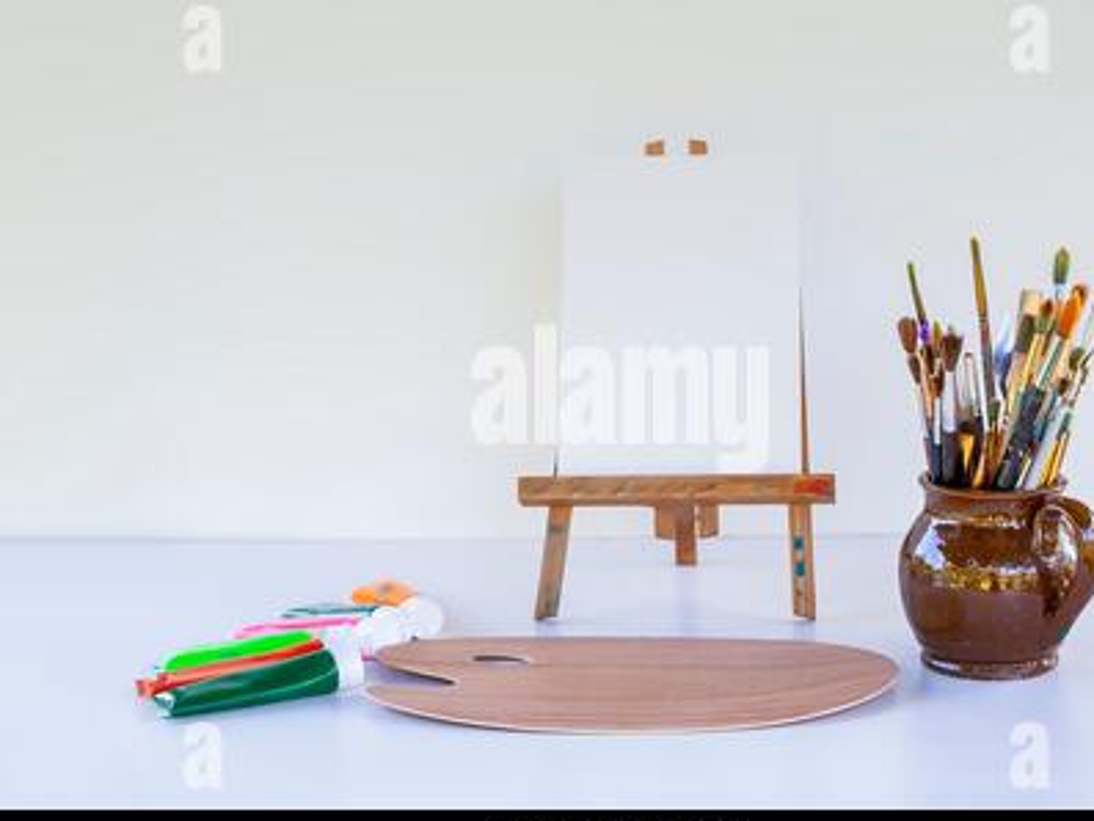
will need to grip the bundle of paintbrushes, how wide is it
Report lengths in m. Leave out the unit.
0.11
please estimate depth for the bundle of paintbrushes
Report lengths in m. Leave out the unit.
1.38
Is the brown ceramic jug's width under 0.2 m? (Y/N)
Y
Report the depth value at the wooden palette located at (632, 681). Report lengths in m. Leave out the unit.
1.34
Next, the distance between the brown ceramic jug located at (998, 577) and the wooden tabletop easel located at (690, 497). Report lengths in m. Leave out the unit.
0.23
